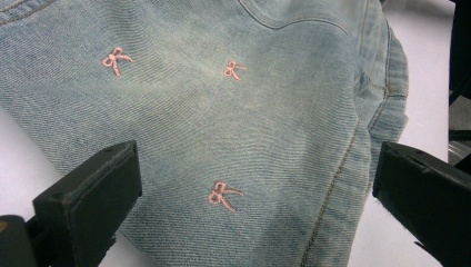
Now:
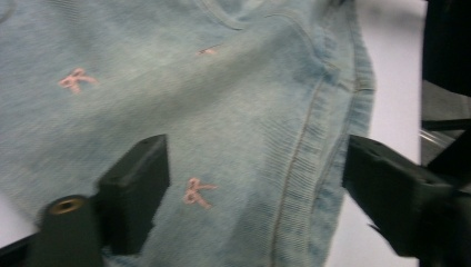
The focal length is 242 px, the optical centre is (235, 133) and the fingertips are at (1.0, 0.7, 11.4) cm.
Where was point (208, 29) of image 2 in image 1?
[237, 21]
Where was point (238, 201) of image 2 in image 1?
[266, 211]
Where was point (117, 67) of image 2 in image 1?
[151, 47]
